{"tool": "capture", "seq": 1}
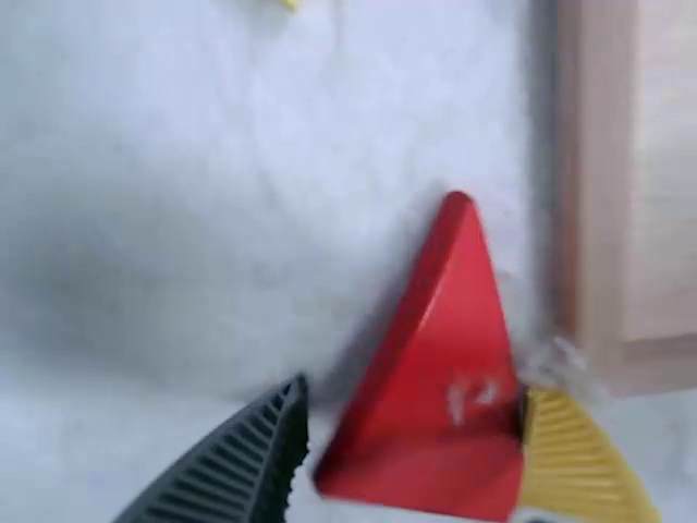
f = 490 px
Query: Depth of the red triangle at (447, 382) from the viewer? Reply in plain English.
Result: The depth of the red triangle at (447, 382) is 0.110 m.
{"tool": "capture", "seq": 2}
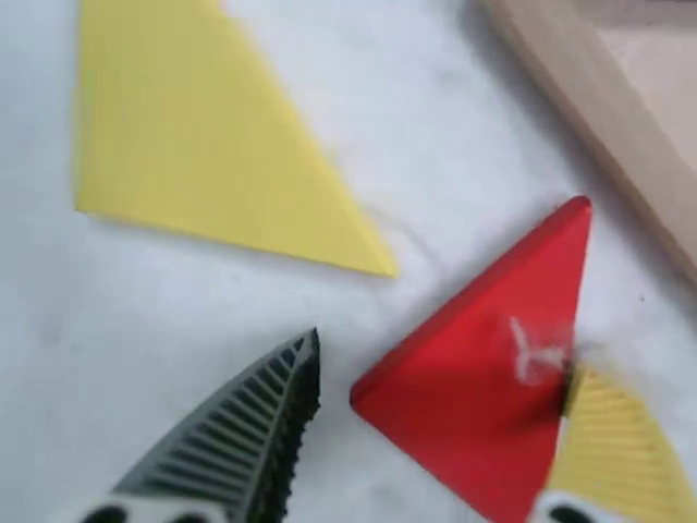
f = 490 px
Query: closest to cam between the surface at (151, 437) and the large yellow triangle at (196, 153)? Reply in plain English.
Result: Out of the surface at (151, 437) and the large yellow triangle at (196, 153), closest to the camera is the large yellow triangle at (196, 153).
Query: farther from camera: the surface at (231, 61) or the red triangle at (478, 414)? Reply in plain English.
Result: Checking the surface at (231, 61) against the red triangle at (478, 414), the farther from the camera turns out to be the red triangle at (478, 414).
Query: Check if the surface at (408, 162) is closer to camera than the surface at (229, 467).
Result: No
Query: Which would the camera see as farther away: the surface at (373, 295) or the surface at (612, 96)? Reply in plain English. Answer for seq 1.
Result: Checking the surface at (373, 295) against the surface at (612, 96), the farther from the camera turns out to be the surface at (373, 295).
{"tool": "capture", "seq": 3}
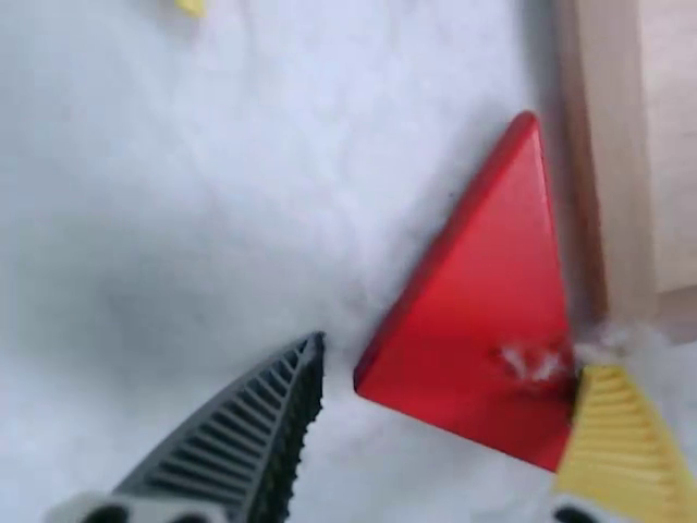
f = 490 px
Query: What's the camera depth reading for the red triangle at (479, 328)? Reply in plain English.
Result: By my estimate, the red triangle at (479, 328) is 0.110 m from the camera.
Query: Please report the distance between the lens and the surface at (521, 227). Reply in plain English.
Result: The depth of the surface at (521, 227) is 0.100 m.
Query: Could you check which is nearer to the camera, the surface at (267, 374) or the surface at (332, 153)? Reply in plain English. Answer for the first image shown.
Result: Between the surface at (267, 374) and the surface at (332, 153), the one that comes first in depth is the surface at (332, 153).
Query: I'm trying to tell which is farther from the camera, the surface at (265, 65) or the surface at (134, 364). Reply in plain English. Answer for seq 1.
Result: Of the surface at (265, 65) and the surface at (134, 364), the one sitting further away is the surface at (134, 364).
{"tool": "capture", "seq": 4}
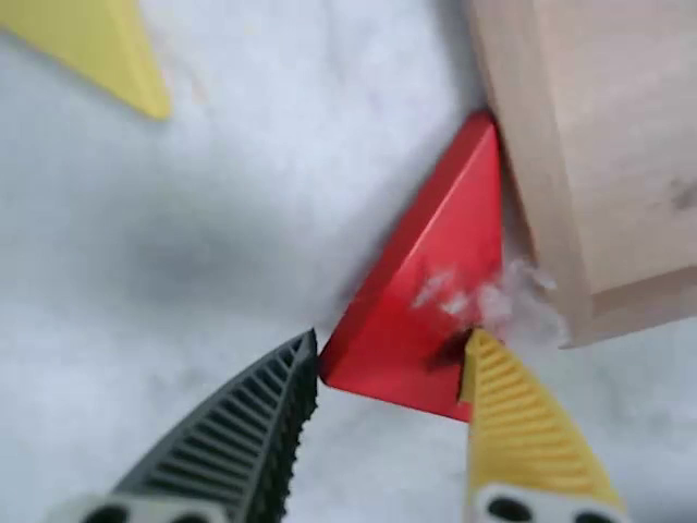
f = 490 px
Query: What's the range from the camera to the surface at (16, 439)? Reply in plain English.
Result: From the viewpoint of this photo, the surface at (16, 439) is 0.163 m away.
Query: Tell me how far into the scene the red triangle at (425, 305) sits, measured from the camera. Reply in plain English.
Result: By my estimate, the red triangle at (425, 305) is 0.115 m from the camera.
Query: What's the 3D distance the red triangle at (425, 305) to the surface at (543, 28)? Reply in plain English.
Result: Between the red triangle at (425, 305) and the surface at (543, 28), the distance is 0.062 m.
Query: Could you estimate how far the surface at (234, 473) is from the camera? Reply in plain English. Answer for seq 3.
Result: From the lens, the surface at (234, 473) is about 0.084 m away.
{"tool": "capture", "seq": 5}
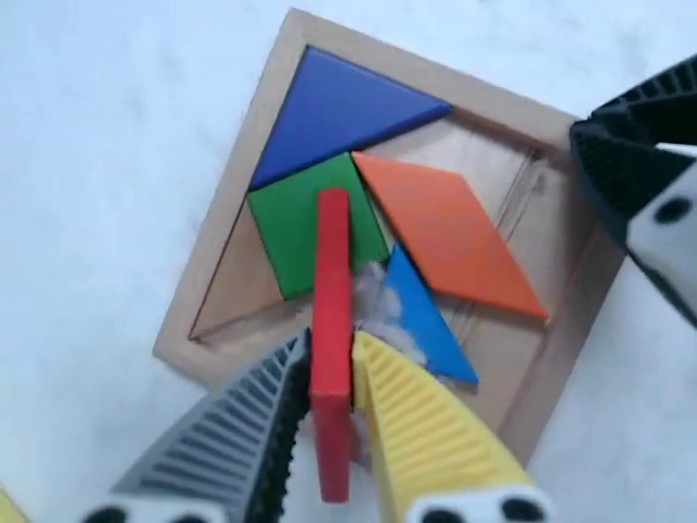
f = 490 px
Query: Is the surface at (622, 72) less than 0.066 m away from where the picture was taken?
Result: No
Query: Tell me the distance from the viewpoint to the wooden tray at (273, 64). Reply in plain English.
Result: The wooden tray at (273, 64) appears at a camera distance of 0.165 m.
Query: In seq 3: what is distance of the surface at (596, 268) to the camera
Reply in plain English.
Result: The surface at (596, 268) sits 0.112 m from the camera.
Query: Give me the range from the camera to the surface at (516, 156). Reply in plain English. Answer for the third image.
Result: The surface at (516, 156) lies at roughly 0.094 m from the camera.
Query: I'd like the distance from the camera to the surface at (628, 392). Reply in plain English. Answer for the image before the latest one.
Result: The z-distance from the camera to the surface at (628, 392) is 0.147 m.
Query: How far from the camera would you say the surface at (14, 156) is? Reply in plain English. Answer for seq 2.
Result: The estimated depth of the surface at (14, 156) from the camera is 0.107 m.
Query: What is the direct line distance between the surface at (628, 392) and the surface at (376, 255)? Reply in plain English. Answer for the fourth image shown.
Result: distance from the surface at (628, 392) to the surface at (376, 255) is roughly 0.090 m
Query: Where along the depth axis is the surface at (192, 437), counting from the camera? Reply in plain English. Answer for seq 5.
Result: From where the picture was taken, the surface at (192, 437) is about 0.089 m away.
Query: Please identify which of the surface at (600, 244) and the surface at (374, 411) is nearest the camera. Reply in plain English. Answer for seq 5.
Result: In the comparison between the surface at (600, 244) and the surface at (374, 411), the closer to the camera is the surface at (374, 411).
